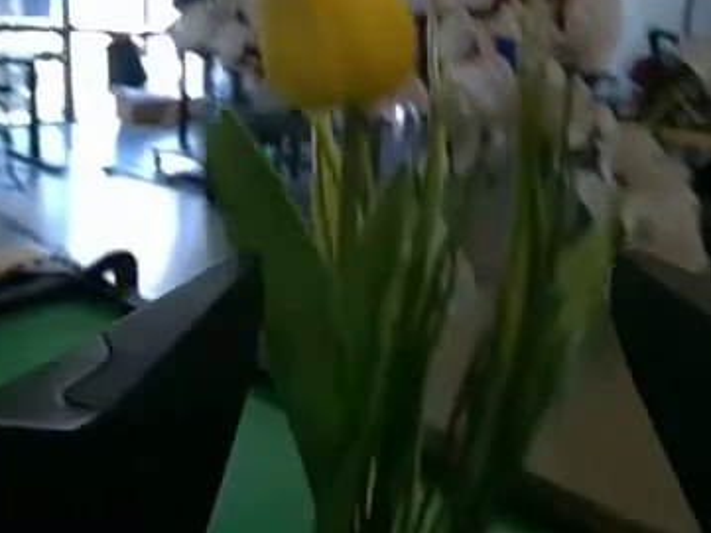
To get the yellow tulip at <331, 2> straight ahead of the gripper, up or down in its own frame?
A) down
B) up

B) up

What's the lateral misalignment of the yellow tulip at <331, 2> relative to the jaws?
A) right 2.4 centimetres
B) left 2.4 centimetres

B) left 2.4 centimetres

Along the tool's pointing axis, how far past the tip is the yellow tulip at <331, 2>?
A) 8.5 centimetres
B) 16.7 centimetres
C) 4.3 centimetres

C) 4.3 centimetres

